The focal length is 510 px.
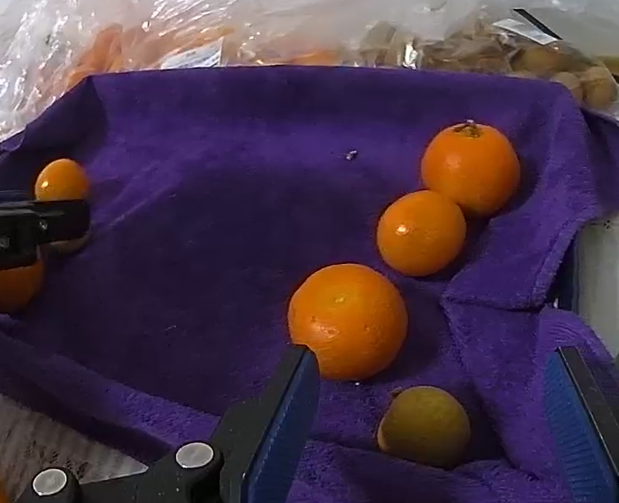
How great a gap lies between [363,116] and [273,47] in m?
0.080

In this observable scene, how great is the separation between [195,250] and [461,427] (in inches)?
5.83

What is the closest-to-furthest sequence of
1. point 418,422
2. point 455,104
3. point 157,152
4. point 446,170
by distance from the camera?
point 418,422 → point 446,170 → point 455,104 → point 157,152

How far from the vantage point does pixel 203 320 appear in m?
0.204

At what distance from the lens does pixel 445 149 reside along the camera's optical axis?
202mm

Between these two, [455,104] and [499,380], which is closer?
[499,380]

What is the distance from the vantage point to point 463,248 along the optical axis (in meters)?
0.197

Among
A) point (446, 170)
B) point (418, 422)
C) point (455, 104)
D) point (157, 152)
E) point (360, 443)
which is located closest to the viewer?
point (418, 422)

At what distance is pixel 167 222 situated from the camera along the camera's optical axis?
0.826 ft

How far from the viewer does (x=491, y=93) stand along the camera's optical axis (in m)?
0.233

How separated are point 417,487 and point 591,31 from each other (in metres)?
0.274

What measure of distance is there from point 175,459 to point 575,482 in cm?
7.2

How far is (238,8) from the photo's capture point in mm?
319

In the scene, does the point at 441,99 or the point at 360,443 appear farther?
the point at 441,99

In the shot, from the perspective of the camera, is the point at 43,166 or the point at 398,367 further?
the point at 43,166

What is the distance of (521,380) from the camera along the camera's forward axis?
14.6cm

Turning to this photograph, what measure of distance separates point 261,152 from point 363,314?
15.2 centimetres

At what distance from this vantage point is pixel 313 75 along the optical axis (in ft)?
0.897

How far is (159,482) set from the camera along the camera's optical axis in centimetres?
7.5

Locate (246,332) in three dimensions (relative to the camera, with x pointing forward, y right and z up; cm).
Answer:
(19.5, -2.5, -3.1)

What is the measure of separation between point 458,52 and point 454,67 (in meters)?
0.011

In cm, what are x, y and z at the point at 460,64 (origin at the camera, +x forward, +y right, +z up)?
(25.9, 8.0, 10.3)

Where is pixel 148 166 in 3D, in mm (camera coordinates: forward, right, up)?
(295, -99, 49)
